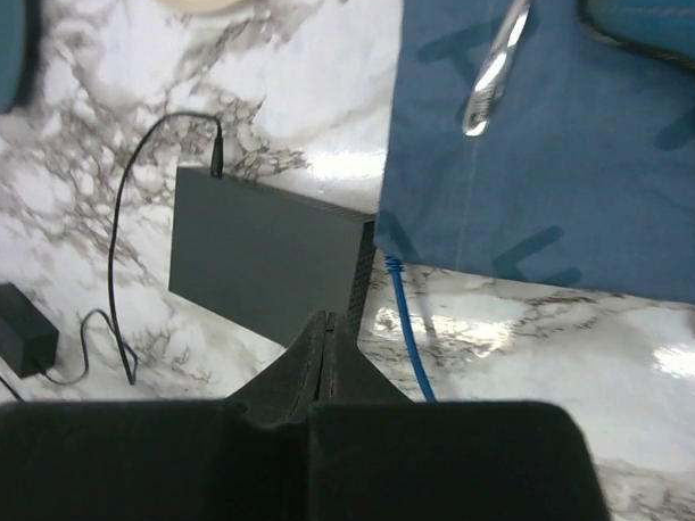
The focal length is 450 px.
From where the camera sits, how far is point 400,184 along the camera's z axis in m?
0.257

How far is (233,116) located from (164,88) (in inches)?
3.00

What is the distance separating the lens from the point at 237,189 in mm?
300

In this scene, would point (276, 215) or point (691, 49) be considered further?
point (276, 215)

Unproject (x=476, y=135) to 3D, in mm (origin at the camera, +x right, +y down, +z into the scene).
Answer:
(68, -66, 237)

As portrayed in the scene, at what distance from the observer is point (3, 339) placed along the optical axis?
491 mm

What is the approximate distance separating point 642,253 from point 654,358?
58 millimetres

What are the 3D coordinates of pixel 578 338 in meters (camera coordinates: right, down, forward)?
(0.122, 0.041, 0.235)

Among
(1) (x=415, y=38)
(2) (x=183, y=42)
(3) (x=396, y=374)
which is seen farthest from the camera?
(2) (x=183, y=42)

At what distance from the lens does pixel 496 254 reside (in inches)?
9.24

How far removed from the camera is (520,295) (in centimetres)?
24.6

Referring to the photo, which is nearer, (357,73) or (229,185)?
(357,73)

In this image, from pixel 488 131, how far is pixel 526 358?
127 millimetres

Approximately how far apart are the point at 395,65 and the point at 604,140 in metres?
0.120

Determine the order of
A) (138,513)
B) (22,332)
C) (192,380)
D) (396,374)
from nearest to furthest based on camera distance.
(138,513)
(396,374)
(192,380)
(22,332)

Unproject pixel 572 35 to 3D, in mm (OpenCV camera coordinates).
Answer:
(103, -103, 202)

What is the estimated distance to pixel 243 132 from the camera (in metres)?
0.320

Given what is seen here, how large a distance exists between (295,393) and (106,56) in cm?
40.8

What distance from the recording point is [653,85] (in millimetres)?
194

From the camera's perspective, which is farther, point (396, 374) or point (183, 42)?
point (183, 42)

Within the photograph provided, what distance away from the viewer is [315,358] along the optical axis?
0.331 feet

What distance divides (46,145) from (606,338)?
51.4 centimetres

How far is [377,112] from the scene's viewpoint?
0.268 meters
